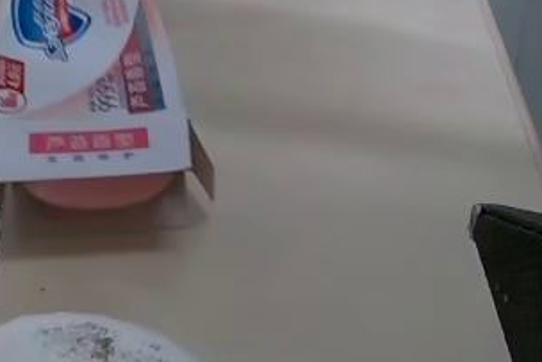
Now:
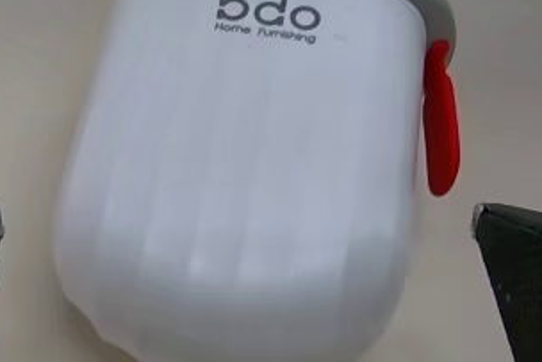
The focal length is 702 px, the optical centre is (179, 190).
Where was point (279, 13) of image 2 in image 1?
out of view
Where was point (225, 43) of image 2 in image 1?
out of view
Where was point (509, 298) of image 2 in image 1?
on the gripper
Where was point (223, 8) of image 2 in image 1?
out of view
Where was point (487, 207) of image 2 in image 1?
on the gripper
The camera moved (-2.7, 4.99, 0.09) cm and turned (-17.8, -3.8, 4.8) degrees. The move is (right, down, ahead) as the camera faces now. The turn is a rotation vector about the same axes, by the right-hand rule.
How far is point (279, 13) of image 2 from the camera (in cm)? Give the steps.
Same point in image 1: out of view, so can't triangulate
Estimated depth ≈ 13.0 cm
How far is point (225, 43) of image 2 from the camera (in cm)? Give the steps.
Same point in image 1: out of view, so can't triangulate
Estimated depth ≈ 12.6 cm
